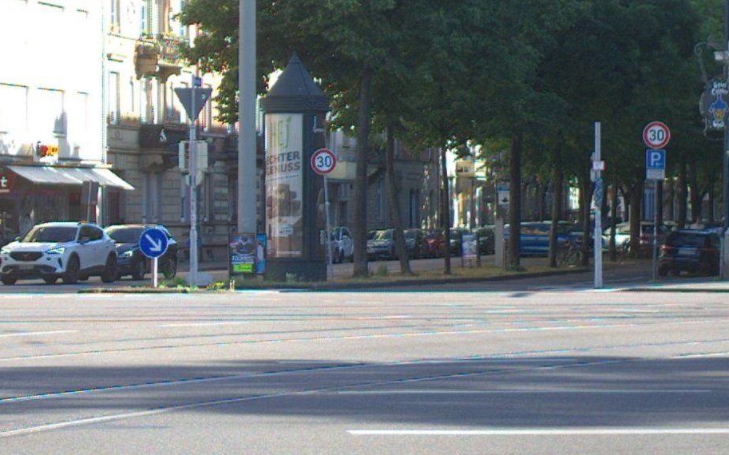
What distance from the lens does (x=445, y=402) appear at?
1944 centimetres

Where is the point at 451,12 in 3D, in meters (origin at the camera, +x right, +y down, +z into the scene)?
(2.17, -5.36, 68.63)

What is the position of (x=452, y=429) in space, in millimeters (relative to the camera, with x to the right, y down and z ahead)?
(555, 1267, 17266)

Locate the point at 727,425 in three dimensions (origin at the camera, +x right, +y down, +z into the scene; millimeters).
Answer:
(2374, 1287, 18036)

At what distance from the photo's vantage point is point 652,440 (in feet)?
55.3

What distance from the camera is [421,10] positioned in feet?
232

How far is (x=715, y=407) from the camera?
19.3 metres

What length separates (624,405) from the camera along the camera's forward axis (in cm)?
1933

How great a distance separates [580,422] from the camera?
59.2ft

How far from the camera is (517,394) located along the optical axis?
2004cm

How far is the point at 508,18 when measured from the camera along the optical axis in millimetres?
69253

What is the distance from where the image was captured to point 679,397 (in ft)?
65.8
